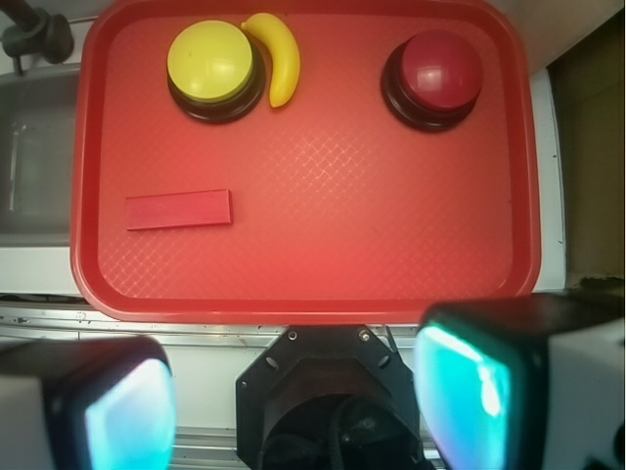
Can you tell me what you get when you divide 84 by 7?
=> Dividing 84 by 7 gives 12.
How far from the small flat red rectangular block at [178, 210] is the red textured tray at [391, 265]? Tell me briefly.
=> About 0.191 metres.
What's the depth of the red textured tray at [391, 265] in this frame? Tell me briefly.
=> It's about 0.283 metres away.
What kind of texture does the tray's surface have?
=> A fine crisscross diamond pattern
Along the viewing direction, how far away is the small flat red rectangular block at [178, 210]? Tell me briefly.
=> 0.276 metres from the camera.
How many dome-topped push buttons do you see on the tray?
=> Two
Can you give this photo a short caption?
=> Buttons, banana and block on a tray
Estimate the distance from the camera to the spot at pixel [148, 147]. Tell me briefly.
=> About 0.288 metres from the camera.
